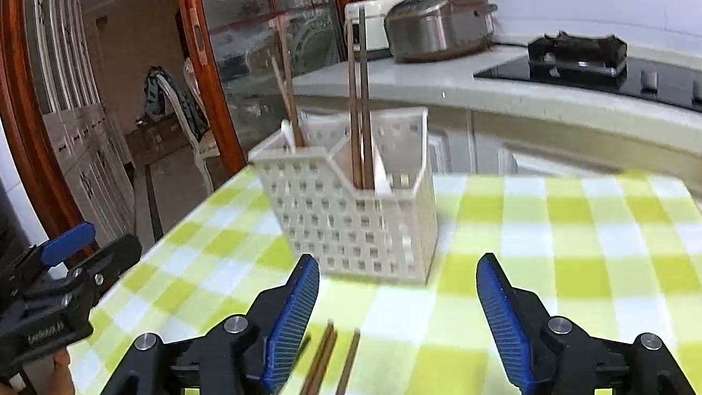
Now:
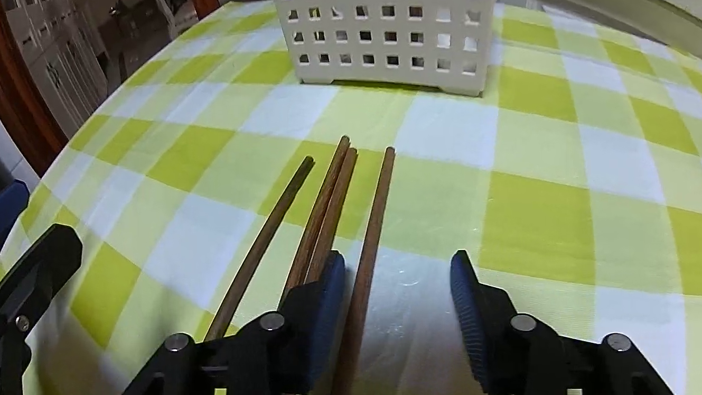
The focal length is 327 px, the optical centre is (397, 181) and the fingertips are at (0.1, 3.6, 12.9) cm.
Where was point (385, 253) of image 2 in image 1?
out of view
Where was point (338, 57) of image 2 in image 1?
[326, 261]
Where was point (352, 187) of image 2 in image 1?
[331, 360]
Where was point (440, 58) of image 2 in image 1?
[392, 265]
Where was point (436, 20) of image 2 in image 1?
[383, 244]
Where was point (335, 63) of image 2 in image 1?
[324, 265]
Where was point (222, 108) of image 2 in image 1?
[249, 287]
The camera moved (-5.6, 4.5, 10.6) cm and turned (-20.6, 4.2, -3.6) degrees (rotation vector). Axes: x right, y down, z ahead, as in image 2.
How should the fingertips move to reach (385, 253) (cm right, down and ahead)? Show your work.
In image 1: out of view, so can't triangulate
Estimated depth ≈ 14.3 cm
Right of the camera = (x - centre x) × depth / focal length = (385 - 397) × 14.3 / 327 = -0.5 cm
Down from the camera = (y - centre y) × depth / focal length = (253 - 181) × 14.3 / 327 = 3.1 cm
From the fingertips = (right, down, depth) - fingertips = (-0.5, 3.1, 14.3) - (0.1, 3.6, 12.9) = (-0.6, -0.5, 1.4) cm
Would closing now pinch that exact spot? maybe
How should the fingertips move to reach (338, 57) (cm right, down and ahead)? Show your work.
In image 1: (326, 261)
Lens distortion: too large to triangulate
Estimated depth ≈ 21.3 cm
Right of the camera ≈ -4.1 cm
Down from the camera ≈ -8.6 cm
From the fingertips = (right, down, depth) - fingertips = (-4.1, -8.6, 21.3) - (0.1, 3.6, 12.9) = (-4.2, -12.2, 8.4) cm
Would closing now pinch that exact spot? no
